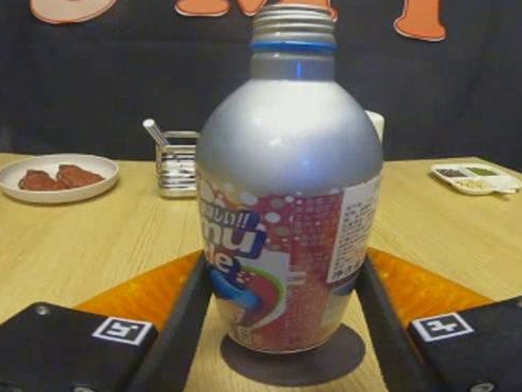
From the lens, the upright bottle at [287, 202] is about 10 cm away.
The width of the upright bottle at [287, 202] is 6 cm.
